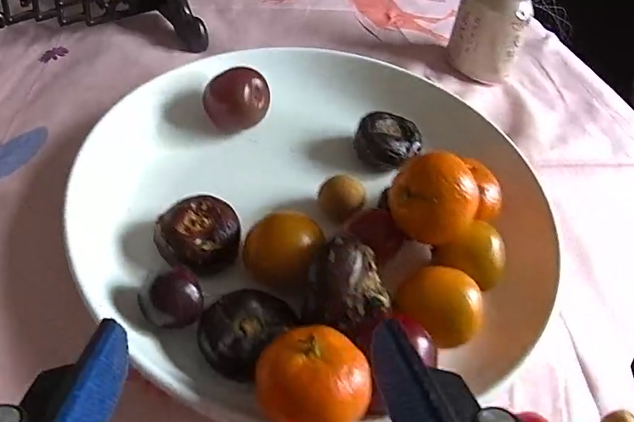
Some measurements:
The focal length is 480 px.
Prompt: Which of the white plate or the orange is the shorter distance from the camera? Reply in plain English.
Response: Pretty sure it's the orange.

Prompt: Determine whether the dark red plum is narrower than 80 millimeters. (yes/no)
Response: yes

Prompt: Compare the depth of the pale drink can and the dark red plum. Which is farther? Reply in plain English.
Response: My answer is the pale drink can.

